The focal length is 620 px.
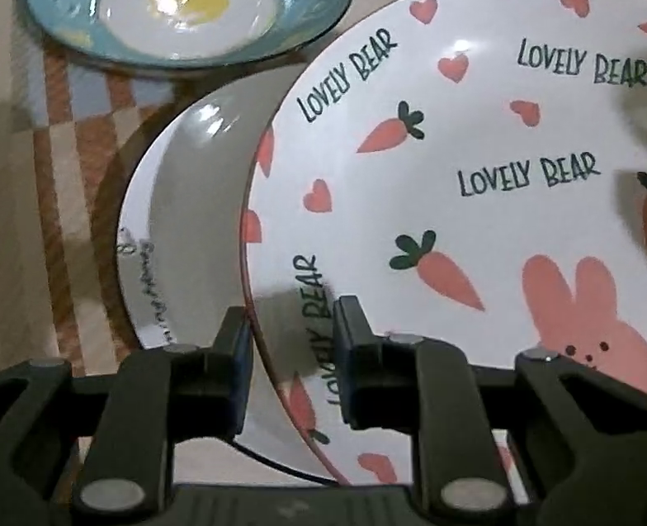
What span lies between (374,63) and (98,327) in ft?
0.482

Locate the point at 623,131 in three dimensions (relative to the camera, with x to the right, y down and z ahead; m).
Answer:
(0.111, -0.045, 0.204)

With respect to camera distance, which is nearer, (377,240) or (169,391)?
(169,391)

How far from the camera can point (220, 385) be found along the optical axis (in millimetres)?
104

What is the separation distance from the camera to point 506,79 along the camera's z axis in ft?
0.688

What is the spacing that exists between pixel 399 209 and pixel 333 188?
0.073ft

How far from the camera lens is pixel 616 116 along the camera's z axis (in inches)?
8.08

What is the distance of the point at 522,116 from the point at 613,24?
0.170 feet

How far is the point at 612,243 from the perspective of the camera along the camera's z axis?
0.195 meters

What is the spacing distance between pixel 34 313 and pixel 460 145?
179 mm

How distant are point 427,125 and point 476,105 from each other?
0.82 inches

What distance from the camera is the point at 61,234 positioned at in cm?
25.5

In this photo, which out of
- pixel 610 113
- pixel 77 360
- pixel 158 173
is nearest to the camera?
pixel 610 113

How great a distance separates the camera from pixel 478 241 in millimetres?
194

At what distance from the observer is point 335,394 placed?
15.3 centimetres

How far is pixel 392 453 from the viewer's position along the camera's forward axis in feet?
0.470

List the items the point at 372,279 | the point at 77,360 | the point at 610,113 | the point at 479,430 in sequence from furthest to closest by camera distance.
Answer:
the point at 77,360, the point at 610,113, the point at 372,279, the point at 479,430

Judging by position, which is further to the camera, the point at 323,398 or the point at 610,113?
the point at 610,113

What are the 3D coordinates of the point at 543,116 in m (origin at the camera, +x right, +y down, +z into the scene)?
(0.080, -0.051, 0.208)

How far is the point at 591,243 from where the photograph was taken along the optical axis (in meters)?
0.195

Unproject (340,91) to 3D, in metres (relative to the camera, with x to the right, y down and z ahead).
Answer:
(0.006, -0.055, 0.194)

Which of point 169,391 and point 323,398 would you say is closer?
point 169,391

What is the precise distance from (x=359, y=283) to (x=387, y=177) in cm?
3.8
